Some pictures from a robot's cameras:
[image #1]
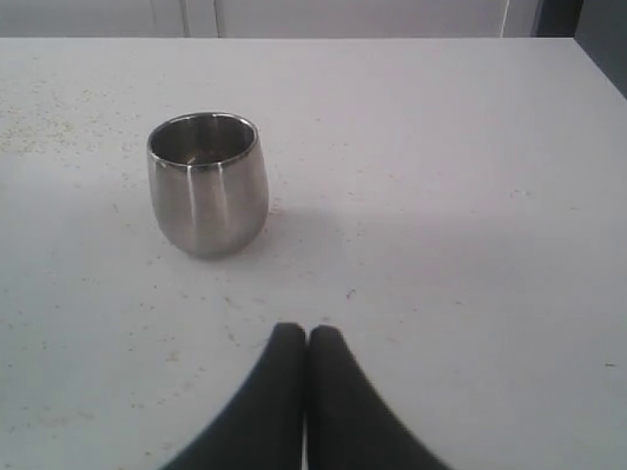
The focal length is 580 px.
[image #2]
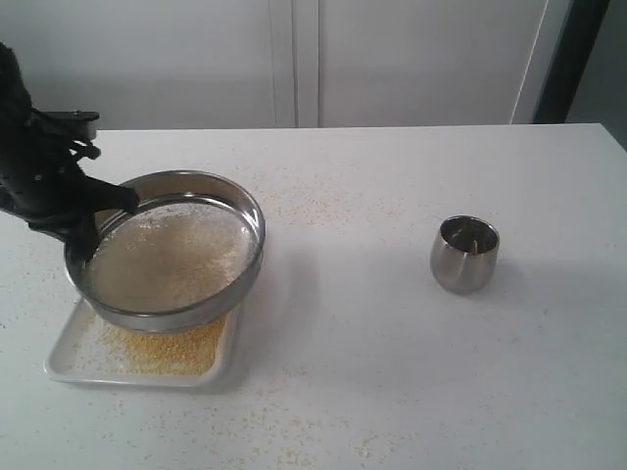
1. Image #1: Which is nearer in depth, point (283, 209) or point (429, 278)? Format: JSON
{"result": "point (429, 278)"}
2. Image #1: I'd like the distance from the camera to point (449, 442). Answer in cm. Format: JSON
{"result_cm": 28.5}
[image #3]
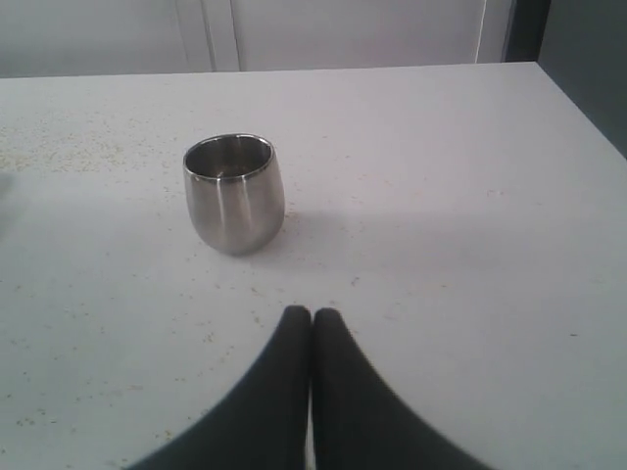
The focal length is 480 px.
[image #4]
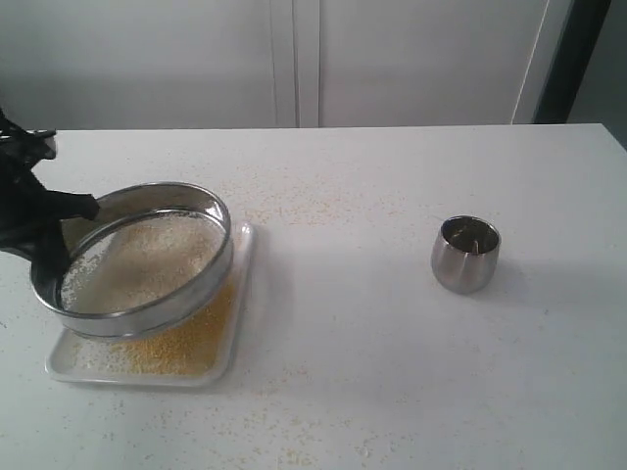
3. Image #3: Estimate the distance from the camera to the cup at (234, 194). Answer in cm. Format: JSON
{"result_cm": 35.3}
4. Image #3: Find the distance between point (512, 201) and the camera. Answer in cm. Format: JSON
{"result_cm": 42.7}
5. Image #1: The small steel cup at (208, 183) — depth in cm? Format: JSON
{"result_cm": 34.9}
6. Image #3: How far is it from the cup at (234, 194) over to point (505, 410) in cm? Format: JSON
{"result_cm": 22.2}
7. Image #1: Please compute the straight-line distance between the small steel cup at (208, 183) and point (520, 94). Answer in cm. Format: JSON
{"result_cm": 36.1}
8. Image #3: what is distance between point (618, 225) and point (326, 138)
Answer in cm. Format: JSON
{"result_cm": 29.0}
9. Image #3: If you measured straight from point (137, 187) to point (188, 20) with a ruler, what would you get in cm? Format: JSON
{"result_cm": 43.5}
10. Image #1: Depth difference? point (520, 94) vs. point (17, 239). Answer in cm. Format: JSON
{"result_cm": 15.5}
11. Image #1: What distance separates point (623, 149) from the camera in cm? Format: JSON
{"result_cm": 48.4}
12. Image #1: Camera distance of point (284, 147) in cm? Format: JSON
{"result_cm": 50.4}
